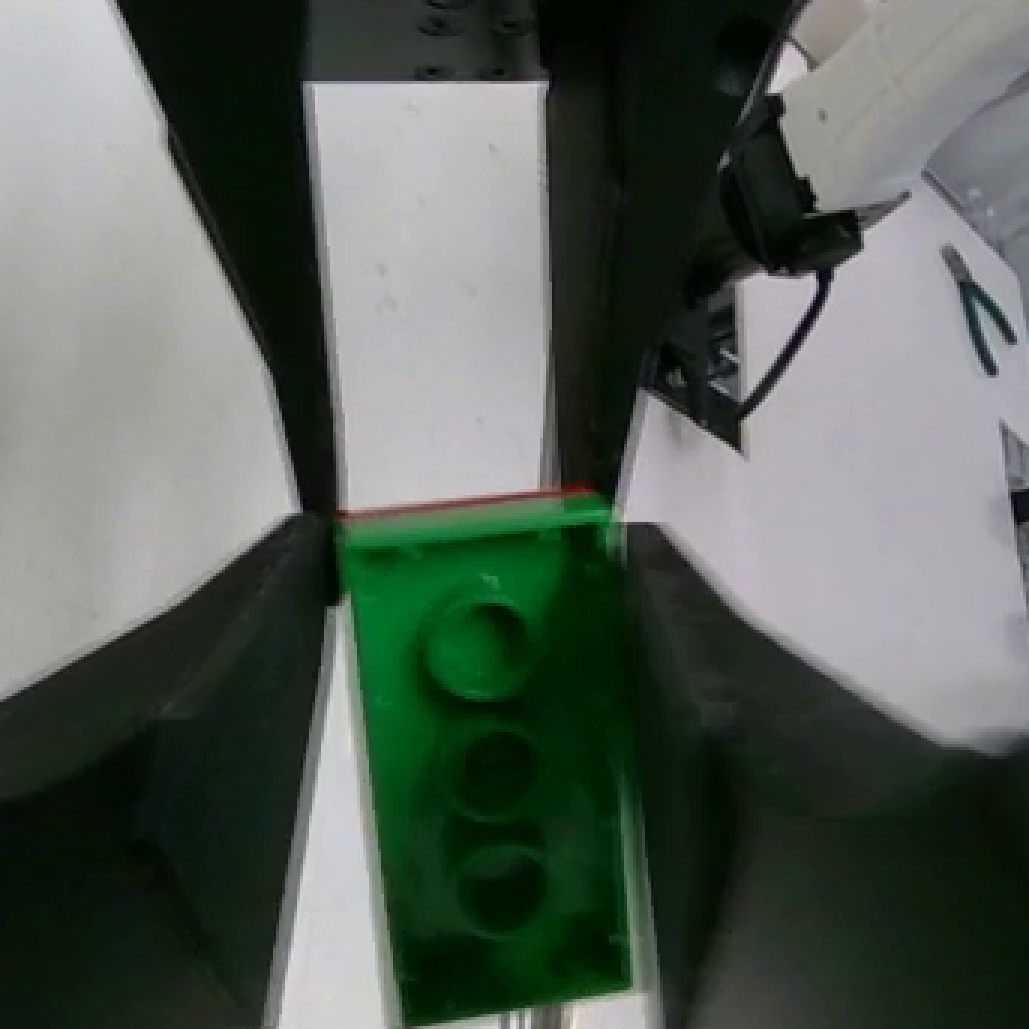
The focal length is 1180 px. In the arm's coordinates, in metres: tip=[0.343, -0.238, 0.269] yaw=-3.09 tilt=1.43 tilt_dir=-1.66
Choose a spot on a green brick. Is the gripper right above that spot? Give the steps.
Green brick: pixel (484, 778)
Spot straight below the gripper: (472, 546)
Offset right in the image ≈ 0.007 m
Offset up in the image ≈ -0.027 m
Image right, in the arm's axes = (cos(yaw), sin(yaw)) = (cos(-3.09), sin(-3.09)) = (-0.999, -0.052)
Image up, in the arm's axes = (-sin(yaw), cos(yaw)) = (0.052, -0.999)
Move = offset right × image right + offset up × image up = 0.007 × (-0.999, -0.052) + (-0.027) × (0.052, -0.999) = (-0.008, 0.027) m
New position = tip + move = (0.343, -0.238) + (-0.008, 0.027) = (0.335, -0.211) m
Length of the move = √((-0.008)² + 0.027²) = 0.028 m
Lined up (within 0.02 m)? 0.028 ≥ 0.02, so no
